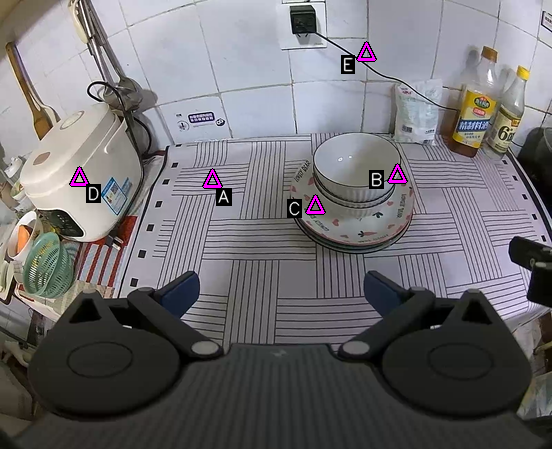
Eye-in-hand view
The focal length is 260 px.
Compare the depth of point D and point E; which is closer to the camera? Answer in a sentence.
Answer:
Point D is nearer.
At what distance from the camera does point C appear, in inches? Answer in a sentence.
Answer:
The depth is 16.7 in.
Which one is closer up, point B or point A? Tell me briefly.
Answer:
Point B, I think.
